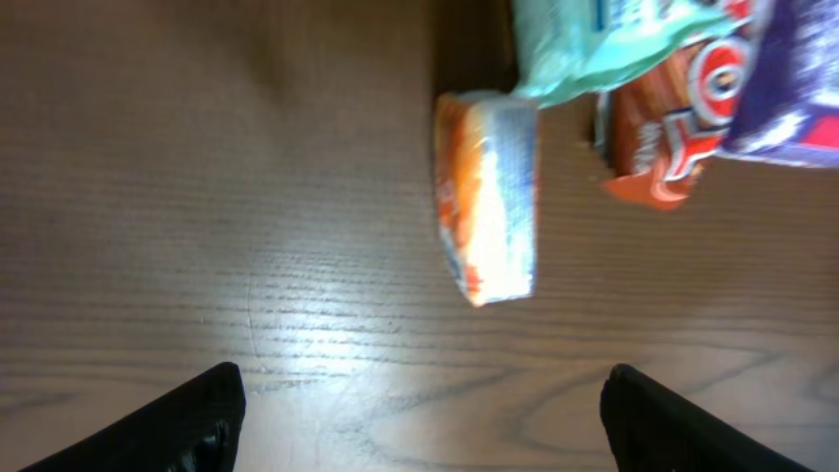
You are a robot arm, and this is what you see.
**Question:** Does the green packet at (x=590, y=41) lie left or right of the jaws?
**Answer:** right

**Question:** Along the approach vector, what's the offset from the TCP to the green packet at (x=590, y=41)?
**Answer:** ~4.0 inches

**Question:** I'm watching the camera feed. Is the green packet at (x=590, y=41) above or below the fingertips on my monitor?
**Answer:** above

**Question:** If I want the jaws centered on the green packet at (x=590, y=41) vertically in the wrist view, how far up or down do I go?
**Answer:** up: 2.7 inches

